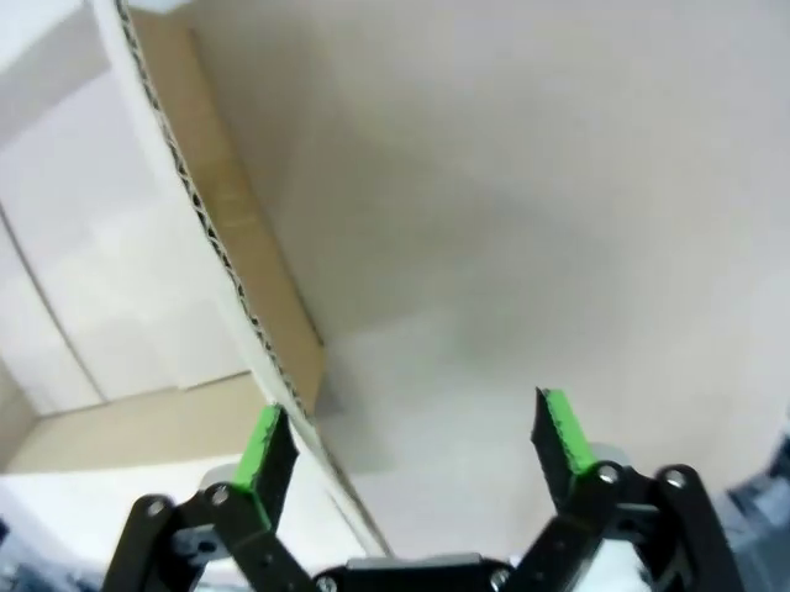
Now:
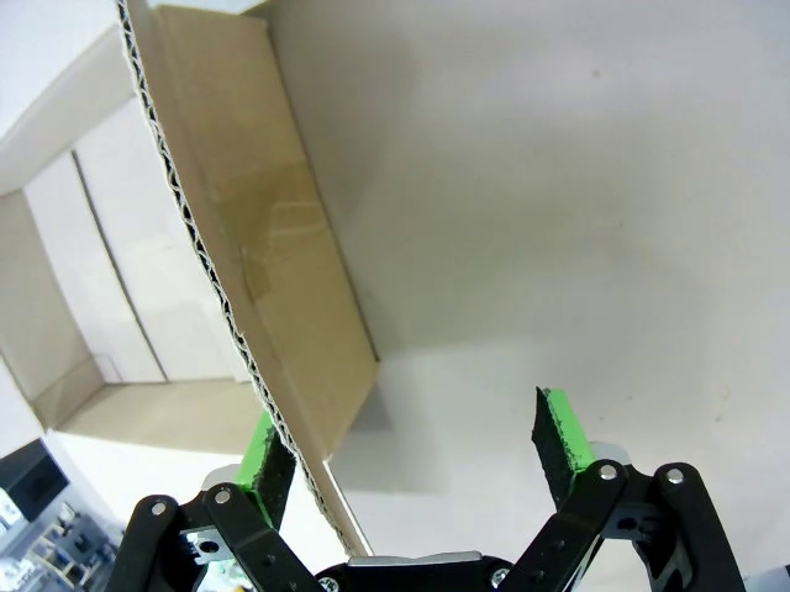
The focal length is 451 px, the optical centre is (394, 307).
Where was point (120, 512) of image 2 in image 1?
[82, 548]
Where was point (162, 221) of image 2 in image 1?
[86, 234]
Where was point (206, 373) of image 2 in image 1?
[146, 387]
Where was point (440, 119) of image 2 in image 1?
[367, 104]
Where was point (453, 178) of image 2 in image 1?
[383, 159]
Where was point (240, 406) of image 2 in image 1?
[191, 413]
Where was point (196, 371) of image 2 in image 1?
[136, 387]
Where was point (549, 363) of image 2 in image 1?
[488, 324]
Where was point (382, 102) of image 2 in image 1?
[309, 92]
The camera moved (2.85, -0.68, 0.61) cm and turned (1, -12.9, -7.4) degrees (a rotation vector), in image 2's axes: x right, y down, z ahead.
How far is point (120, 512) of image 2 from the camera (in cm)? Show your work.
In image 1: (82, 548)
Lens distortion: too large to triangulate
Depth ≈ 38.1 cm
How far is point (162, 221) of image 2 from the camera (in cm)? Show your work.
In image 1: (86, 234)
Lens distortion: too large to triangulate
Depth ≈ 31.8 cm
